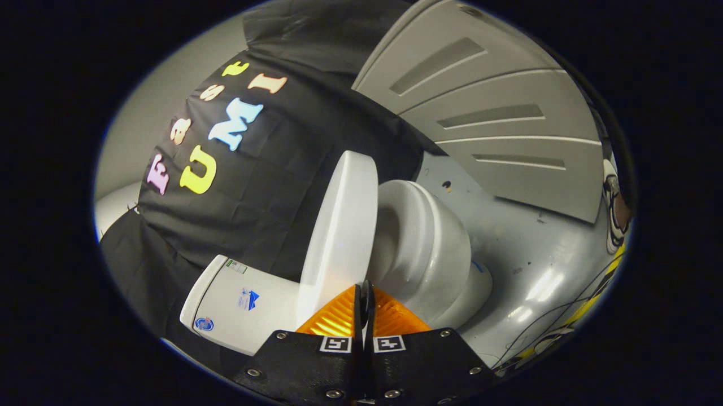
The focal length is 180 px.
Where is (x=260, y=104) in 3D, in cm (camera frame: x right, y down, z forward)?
(-62.4, -72.1, 77.7)

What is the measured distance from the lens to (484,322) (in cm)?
28.7

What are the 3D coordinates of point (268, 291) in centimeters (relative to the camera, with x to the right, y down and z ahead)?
(-23.1, 21.8, 34.9)

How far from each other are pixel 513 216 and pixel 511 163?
253mm

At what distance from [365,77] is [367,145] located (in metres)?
0.721

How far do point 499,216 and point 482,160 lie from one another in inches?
9.41

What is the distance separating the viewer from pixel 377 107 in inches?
34.22

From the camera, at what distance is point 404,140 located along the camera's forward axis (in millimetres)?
976

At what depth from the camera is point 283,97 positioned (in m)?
0.794

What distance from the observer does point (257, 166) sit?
2.759ft

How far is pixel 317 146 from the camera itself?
878 mm

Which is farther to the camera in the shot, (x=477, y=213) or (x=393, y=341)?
(x=477, y=213)

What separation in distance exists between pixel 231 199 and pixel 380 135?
932 millimetres

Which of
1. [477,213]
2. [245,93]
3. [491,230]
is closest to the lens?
[491,230]

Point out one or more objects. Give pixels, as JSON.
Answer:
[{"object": "lid", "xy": [339, 231]}, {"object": "toilet", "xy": [418, 248]}]

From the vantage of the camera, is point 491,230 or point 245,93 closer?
point 491,230

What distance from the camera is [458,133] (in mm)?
259

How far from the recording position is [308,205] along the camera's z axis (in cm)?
92.2
